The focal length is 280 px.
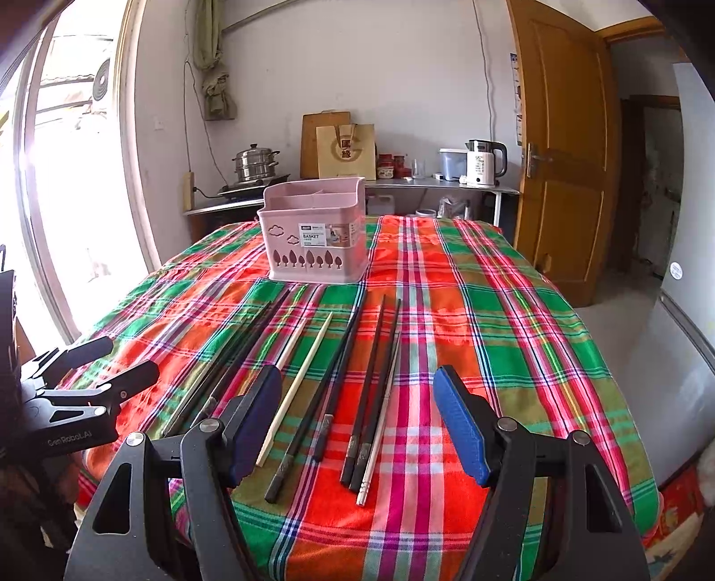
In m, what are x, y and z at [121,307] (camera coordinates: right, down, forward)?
(-0.427, 0.013, 0.368)

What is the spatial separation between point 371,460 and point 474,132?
182.4 centimetres

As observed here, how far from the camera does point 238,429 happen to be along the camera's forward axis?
71 mm

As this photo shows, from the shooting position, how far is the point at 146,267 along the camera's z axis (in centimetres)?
122.2

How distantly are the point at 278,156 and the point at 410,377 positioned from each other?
1805mm

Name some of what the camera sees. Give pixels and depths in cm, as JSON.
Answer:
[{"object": "desk", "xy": [514, 313], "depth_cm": 29.9}, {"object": "pink utensil basket", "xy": [315, 233], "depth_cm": 36.5}]

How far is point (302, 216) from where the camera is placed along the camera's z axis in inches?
13.98

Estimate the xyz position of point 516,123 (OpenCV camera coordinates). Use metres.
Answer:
(1.040, -1.141, 1.277)

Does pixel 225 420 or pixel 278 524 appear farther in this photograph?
pixel 278 524

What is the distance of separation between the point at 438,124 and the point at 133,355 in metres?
1.799

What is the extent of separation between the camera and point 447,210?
1.499 meters

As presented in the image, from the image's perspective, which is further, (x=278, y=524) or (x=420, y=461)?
(x=420, y=461)

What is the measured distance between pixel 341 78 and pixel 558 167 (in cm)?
137.6

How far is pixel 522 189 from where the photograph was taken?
1.127 metres

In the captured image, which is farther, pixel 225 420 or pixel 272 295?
pixel 272 295

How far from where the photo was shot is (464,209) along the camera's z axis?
150.1cm

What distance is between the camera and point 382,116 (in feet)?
4.666

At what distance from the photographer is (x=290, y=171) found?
65.09 inches
